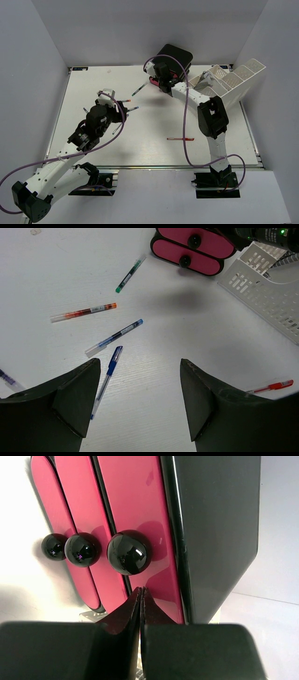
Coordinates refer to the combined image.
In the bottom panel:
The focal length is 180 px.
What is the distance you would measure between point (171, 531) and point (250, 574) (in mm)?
473

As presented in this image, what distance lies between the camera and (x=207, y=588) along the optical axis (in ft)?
0.48

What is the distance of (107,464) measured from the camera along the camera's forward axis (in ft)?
0.39

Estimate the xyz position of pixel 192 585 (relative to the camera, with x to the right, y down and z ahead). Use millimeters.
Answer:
(30, 11, 126)

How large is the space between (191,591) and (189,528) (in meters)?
0.04

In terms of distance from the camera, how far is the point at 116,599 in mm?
184

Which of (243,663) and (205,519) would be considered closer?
(243,663)

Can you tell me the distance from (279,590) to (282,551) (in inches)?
5.45

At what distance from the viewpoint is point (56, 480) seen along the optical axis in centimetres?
16.7

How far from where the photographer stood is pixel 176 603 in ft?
0.43

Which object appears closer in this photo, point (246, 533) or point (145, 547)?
point (145, 547)

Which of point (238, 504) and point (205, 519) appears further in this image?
point (238, 504)

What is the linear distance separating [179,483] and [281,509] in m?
0.37

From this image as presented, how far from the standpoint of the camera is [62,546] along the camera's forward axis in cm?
19.5

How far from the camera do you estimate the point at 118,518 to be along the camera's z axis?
13.4 cm

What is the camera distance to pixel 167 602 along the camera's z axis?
138 mm

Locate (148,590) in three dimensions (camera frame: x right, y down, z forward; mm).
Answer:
(-1, 15, 137)
